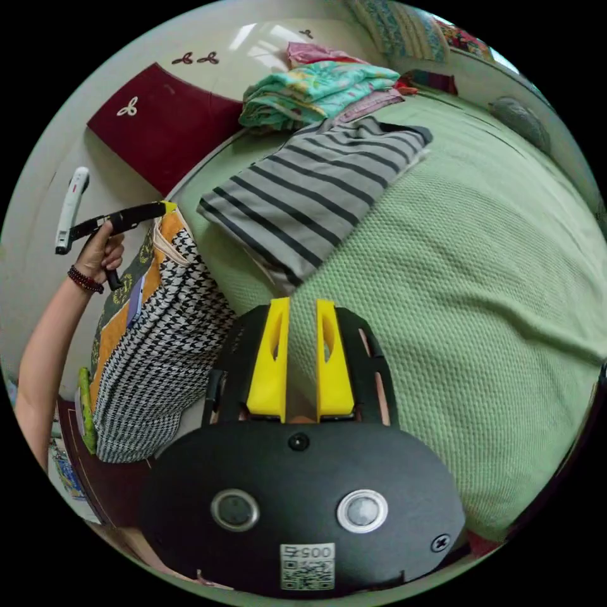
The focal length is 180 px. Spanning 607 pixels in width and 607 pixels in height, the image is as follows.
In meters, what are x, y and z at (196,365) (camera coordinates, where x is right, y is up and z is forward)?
(-0.417, -0.232, 0.600)

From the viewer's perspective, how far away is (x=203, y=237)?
359 mm

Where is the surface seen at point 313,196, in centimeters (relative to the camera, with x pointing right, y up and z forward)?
(1.5, 15.5, 22.3)

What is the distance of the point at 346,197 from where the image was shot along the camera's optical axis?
8.26 inches

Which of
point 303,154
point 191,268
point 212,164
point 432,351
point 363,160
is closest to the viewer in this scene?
point 432,351

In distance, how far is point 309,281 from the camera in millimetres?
237

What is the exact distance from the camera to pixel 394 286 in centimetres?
19.3

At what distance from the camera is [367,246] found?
0.706 feet

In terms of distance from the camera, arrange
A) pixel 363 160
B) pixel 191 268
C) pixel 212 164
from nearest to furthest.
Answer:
1. pixel 363 160
2. pixel 191 268
3. pixel 212 164

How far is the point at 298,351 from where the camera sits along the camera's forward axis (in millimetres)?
224

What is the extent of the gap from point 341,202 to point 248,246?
0.146m

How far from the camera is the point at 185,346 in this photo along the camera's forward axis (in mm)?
508

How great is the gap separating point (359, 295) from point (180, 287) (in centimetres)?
44.2

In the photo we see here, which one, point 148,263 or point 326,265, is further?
point 148,263

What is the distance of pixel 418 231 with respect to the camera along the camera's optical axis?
19.0 cm

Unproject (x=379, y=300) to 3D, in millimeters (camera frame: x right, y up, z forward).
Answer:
(90, 7, 196)

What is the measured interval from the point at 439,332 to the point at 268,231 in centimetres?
25.8

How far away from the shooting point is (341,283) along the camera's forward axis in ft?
0.723

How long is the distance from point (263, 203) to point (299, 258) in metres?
0.117

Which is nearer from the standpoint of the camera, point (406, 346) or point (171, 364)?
point (406, 346)

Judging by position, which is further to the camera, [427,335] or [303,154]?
[303,154]

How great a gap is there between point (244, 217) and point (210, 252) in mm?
134

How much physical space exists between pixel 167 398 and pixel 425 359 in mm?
951
